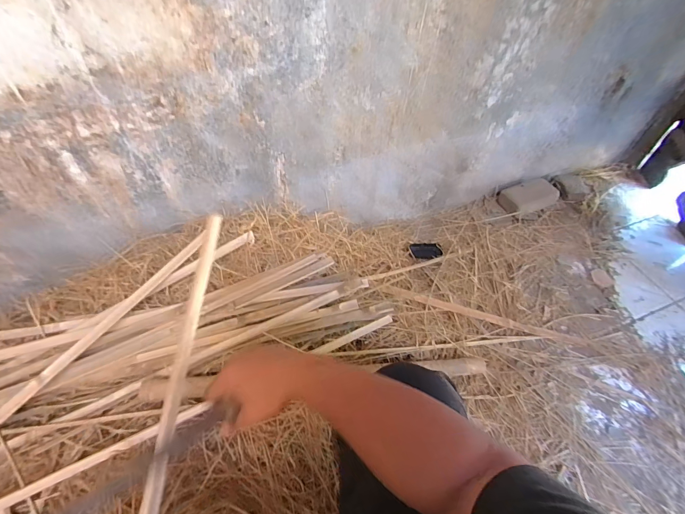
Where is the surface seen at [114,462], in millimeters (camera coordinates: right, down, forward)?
(-450, 405, 667)

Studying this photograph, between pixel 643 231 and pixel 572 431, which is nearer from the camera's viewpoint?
pixel 572 431

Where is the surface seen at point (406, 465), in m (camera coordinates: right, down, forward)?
(0.067, 0.221, 0.358)

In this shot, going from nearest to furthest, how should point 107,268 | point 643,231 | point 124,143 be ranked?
1. point 124,143
2. point 107,268
3. point 643,231

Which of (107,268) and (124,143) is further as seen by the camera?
(107,268)

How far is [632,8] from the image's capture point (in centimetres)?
85.8

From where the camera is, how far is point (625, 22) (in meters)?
0.874

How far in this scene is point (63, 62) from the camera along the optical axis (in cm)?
55.4

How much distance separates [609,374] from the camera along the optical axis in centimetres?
87.0

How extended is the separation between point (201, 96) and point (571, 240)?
1177 mm

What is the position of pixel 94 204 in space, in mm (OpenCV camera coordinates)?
(-555, -117, 757)

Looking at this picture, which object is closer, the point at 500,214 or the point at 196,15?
the point at 196,15

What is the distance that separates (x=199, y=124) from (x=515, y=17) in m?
0.739

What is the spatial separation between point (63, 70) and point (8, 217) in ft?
1.191

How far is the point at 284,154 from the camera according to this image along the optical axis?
0.837 metres

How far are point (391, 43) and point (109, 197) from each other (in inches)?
27.77

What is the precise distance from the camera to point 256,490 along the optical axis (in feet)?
2.158

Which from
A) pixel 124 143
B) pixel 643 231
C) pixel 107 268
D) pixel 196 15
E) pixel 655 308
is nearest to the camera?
pixel 196 15

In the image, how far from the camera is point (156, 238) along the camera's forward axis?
85.7 centimetres

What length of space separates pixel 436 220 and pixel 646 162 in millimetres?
817

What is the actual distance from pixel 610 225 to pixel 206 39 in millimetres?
1323

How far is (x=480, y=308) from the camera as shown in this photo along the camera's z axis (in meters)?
1.003

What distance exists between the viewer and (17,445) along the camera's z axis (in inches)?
27.43
